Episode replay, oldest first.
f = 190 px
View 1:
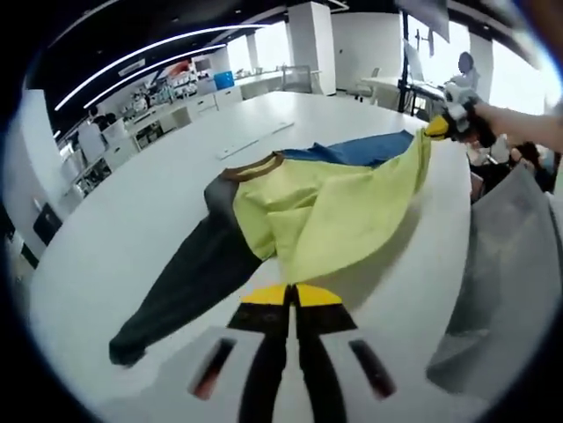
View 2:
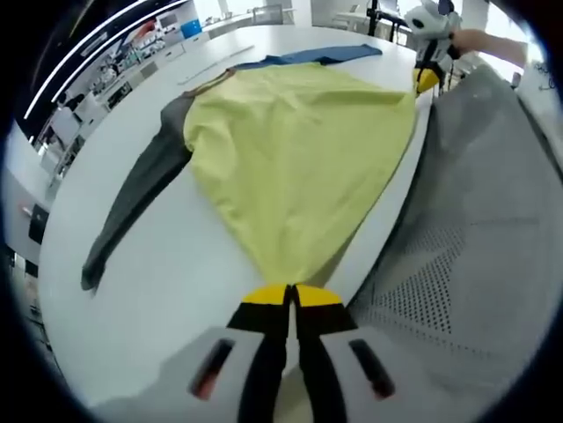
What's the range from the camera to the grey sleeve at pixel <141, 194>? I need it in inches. 8.2 inches.
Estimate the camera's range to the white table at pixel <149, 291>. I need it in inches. 6.0 inches.
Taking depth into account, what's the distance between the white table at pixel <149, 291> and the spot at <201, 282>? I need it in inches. 3.1 inches.
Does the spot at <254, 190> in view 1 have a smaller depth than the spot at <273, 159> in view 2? No.
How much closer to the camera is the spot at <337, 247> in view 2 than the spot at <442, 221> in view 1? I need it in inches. 3.6 inches.
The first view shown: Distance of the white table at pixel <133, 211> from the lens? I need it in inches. 14.0 inches.
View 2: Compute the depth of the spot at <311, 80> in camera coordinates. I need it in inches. 10.9 inches.
